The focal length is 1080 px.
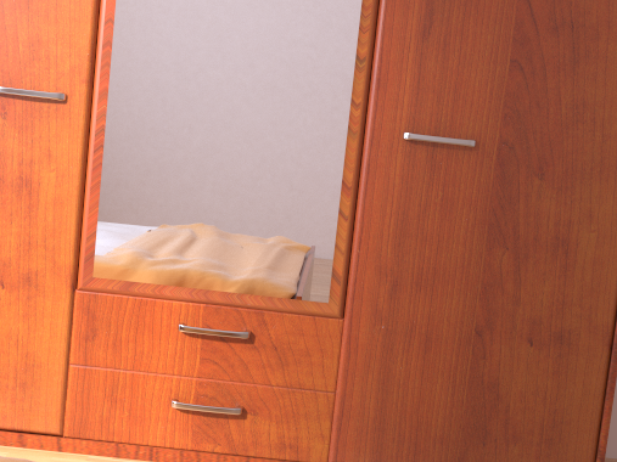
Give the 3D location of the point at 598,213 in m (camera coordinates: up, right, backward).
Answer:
(0.04, 0.73, -2.68)

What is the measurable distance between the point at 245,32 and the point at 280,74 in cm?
13

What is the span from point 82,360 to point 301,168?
29.4 inches

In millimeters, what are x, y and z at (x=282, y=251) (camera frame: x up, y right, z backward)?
(-51, -63, -2720)

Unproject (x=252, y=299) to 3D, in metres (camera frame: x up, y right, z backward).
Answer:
(-0.17, -0.14, -2.74)

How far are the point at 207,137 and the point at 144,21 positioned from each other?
1.05ft

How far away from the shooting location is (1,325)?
2775 mm

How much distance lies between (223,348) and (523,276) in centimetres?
79

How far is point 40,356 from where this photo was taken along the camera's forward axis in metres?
2.78

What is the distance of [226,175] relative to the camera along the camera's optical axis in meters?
2.71

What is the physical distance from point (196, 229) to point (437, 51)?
0.74 metres

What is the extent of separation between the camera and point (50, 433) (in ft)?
9.20

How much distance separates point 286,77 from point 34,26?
2.06 ft

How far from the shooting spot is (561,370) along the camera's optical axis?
107 inches

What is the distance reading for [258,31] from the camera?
2663mm

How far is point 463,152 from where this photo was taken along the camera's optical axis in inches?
106

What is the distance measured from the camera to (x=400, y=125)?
8.79ft

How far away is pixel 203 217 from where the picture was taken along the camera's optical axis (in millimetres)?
2719
